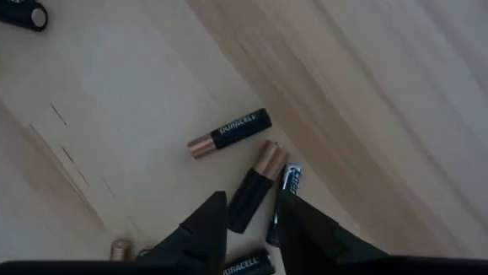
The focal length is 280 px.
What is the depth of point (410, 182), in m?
0.142
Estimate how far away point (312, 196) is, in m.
0.146
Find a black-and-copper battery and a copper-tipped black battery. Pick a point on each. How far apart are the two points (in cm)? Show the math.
Black-and-copper battery: at (250, 268), depth ~ 14.3 cm
Copper-tipped black battery: at (247, 126), depth ~ 13.6 cm
Gap in the image plane ~ 7.3 cm
Depth gap = 14.3 - 13.6 = 0.7 cm
Distance = sqrt(gap in the image plane**2 + depth gap**2) = sqrt(7.3**2 + 0.7**2) = 7.3 cm
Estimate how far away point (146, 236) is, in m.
0.155
